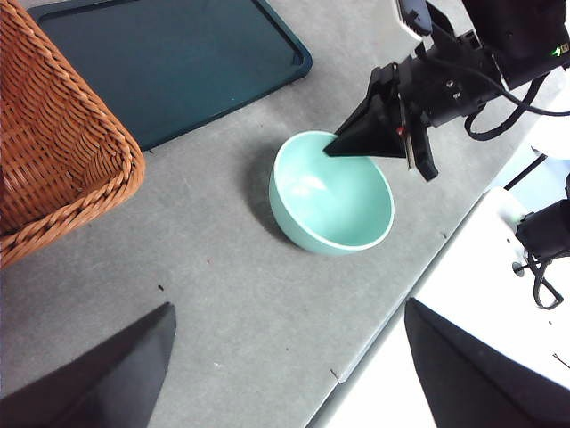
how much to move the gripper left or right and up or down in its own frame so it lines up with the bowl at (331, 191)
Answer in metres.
Right by 0.040 m / down by 0.053 m.
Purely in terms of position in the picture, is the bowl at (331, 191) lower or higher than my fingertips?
Higher.
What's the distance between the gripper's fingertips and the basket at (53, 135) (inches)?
10.6 in.
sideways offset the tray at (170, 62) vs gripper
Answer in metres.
Left by 0.121 m.
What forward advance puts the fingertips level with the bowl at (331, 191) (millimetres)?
296 mm.
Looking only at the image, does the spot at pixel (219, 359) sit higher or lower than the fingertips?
Lower.
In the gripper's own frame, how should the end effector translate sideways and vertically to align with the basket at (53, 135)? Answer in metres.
Left by 0.179 m / up by 0.020 m.
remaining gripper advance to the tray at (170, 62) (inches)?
12.8 in.
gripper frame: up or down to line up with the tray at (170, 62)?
Up.
